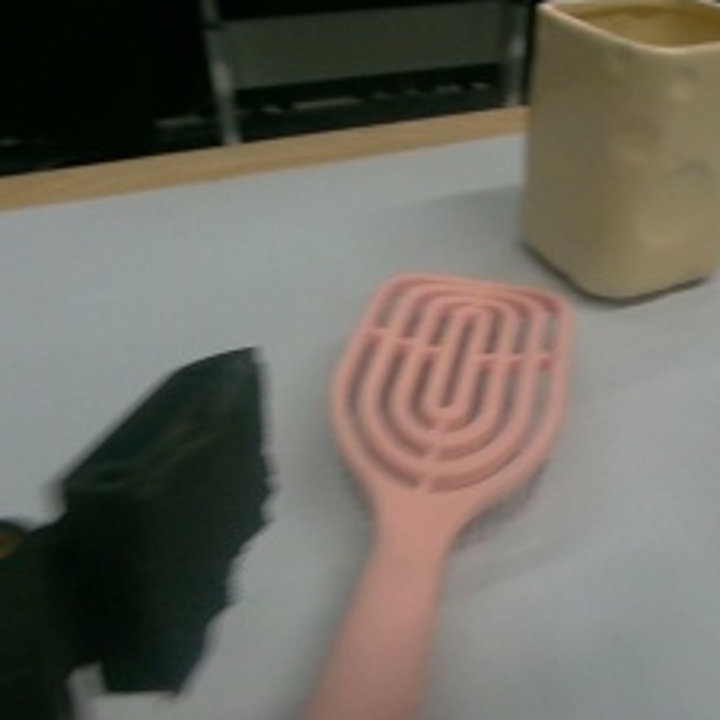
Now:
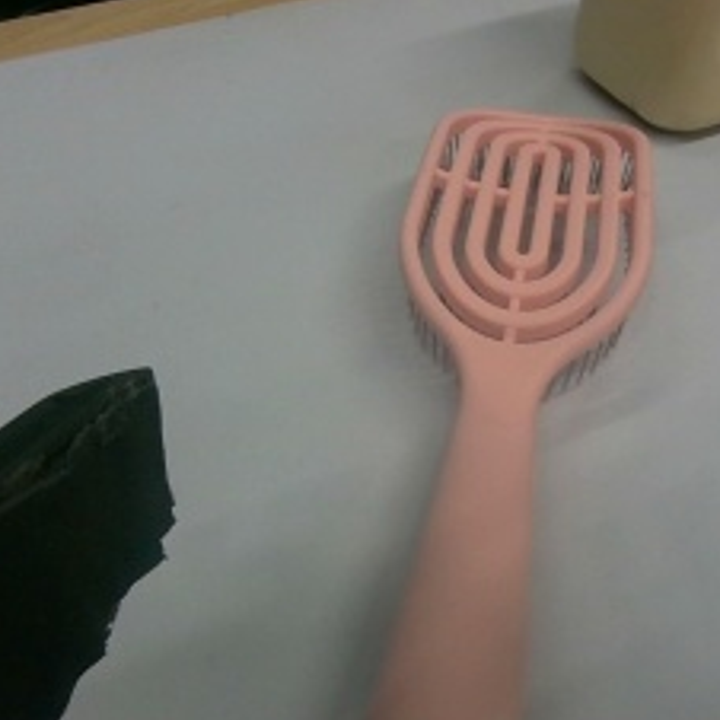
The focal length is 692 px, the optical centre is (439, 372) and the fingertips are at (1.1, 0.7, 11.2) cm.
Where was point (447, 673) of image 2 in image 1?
out of view
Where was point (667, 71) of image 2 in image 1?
[596, 247]
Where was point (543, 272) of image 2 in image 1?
[462, 424]
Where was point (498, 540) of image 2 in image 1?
[393, 671]
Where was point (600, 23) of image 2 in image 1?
[541, 204]
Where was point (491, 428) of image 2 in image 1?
[399, 570]
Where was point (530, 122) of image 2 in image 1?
[467, 287]
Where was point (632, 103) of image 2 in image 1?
[568, 273]
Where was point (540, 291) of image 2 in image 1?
[457, 442]
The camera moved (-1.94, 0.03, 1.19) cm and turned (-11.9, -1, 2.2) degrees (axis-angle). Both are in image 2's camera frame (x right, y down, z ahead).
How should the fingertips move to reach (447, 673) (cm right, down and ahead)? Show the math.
Same point in image 1: out of view, so can't triangulate
Estimated depth ≈ 12.8 cm
Right of the camera = (x - centre x) · depth / focal length = (447 - 439) · 12.8 / 692 = 0.1 cm
Down from the camera = (y - centre y) · depth / focal length = (673 - 372) · 12.8 / 692 = 5.6 cm
Offset = (right, down, depth) - fingertips = (0.1, 5.6, 12.8) - (1.1, 0.7, 11.2) = (-1.0, 4.9, 1.6) cm
Between the fingers? no
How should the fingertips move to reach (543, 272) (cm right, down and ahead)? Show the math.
Same point in image 1: (462, 424)
Lens distortion: small
Corrected for the turn = (462, 424) rotated by (11.9, 1, -2.2) degrees = (474, 278)
Parallax in x = 474 - 543 = -69 px
Pixels from centre = 474 - 439 = 35 px
Depth = (focal length · move right - pixels from centre · move ahead) / parallax = (692 · (-1.94) - 35 · 1.19) / (-69) = (-1342.48 - 41.65) / (-69) = -1384.13 / (-69) = 20.1 cm
Right of the camera = (x - centre x) · depth / focal length = (543 - 439) · 20.1 / 692 = 3.0 cm
Down from the camera = (y - centre y) · depth / focal length = (272 - 372) · 20.1 / 692 = -2.9 cm
Offset = (right, down, depth) - fingertips = (3.0, -2.9, 20.1) - (1.1, 0.7, 11.2) = (1.9, -3.6, 8.9) cm
Between the fingers? no
